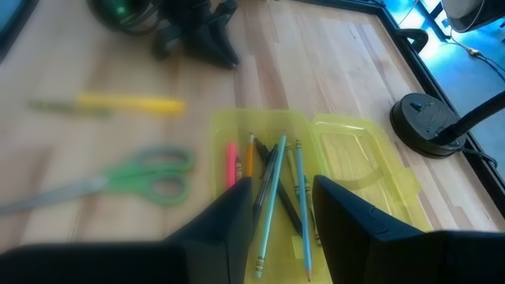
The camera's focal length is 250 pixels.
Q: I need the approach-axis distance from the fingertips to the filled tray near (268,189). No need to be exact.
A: about 19 centimetres
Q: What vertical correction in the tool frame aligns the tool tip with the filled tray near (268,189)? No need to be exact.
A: down 12 centimetres
